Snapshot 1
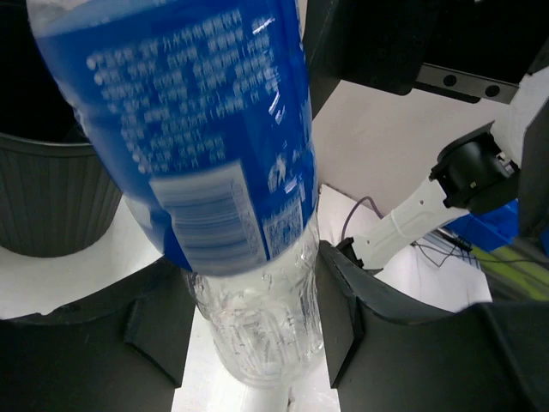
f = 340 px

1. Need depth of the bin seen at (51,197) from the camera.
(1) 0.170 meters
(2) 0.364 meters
2
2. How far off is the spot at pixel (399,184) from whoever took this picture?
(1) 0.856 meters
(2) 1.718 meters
1
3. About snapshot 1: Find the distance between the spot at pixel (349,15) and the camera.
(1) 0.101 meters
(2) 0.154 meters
2
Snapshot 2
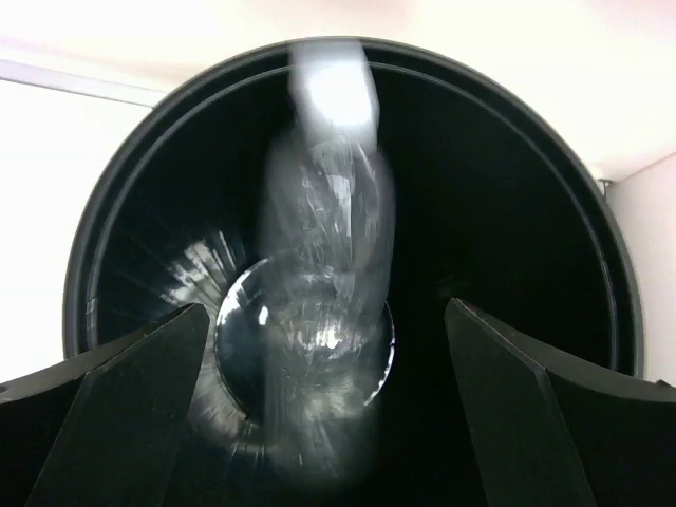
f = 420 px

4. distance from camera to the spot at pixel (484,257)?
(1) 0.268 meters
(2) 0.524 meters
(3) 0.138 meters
1
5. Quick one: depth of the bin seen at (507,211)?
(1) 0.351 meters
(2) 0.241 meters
2
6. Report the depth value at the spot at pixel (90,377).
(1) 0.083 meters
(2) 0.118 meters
1
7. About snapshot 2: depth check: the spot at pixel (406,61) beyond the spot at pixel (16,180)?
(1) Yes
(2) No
2
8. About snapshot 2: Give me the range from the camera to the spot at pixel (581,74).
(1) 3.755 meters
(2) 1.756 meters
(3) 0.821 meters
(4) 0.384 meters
4
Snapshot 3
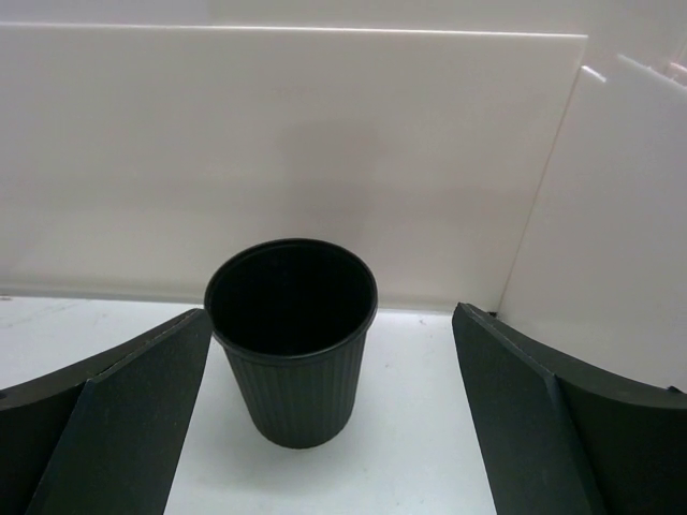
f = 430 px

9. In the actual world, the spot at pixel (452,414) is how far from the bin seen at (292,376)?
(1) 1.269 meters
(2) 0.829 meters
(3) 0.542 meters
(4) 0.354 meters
4
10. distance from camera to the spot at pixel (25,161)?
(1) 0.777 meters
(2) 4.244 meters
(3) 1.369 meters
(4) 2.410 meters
1
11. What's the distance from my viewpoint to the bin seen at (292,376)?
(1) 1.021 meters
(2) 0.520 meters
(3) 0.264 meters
2
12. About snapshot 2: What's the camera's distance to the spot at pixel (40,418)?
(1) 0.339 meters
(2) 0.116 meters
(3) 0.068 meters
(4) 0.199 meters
3
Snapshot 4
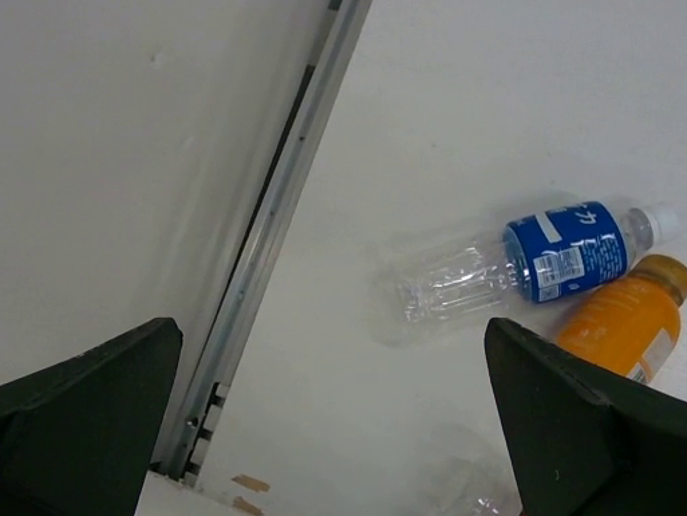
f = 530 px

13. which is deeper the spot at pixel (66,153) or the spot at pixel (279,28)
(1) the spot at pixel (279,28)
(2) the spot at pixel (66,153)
1
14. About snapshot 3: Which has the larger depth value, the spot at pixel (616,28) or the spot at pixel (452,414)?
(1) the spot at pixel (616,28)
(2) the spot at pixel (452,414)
2
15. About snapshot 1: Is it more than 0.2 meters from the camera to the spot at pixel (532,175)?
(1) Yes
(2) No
2
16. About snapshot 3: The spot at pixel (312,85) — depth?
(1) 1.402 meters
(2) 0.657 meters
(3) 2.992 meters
2
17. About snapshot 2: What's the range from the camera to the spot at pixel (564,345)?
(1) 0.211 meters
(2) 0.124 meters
1
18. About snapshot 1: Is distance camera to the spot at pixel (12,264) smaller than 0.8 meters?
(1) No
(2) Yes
2
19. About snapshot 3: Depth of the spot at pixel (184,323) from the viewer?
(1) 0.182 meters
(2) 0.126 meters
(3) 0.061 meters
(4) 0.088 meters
2
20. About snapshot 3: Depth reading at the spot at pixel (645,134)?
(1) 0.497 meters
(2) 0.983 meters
1
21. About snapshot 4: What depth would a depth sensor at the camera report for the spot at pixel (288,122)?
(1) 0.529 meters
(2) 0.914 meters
1
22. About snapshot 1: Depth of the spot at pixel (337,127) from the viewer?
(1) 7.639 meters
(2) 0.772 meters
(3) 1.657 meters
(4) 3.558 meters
2
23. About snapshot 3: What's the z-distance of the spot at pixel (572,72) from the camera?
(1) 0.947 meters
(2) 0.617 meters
2
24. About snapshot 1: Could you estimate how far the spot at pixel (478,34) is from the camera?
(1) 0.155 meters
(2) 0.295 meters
1
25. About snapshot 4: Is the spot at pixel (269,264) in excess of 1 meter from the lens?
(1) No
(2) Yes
1
